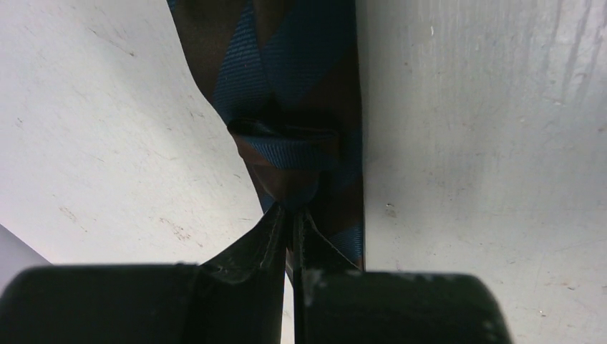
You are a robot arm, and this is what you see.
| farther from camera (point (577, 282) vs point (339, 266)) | Point (577, 282) |
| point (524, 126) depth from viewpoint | 9.3 centimetres |
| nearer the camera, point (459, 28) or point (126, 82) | Point (459, 28) |
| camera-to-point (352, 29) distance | 9.0 centimetres |
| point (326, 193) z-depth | 13.0 centimetres |
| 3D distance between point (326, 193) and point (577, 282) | 11.1 centimetres |
